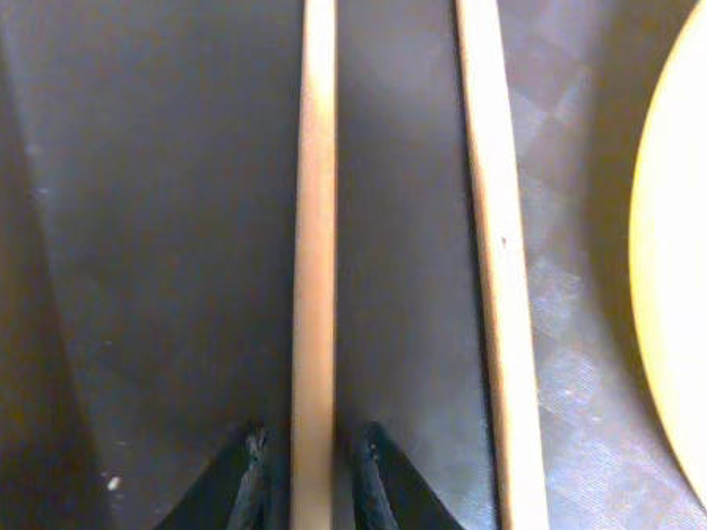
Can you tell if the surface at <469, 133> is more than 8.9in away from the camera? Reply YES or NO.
NO
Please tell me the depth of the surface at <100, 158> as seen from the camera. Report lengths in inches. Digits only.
3.6
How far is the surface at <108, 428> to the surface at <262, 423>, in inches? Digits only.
1.1
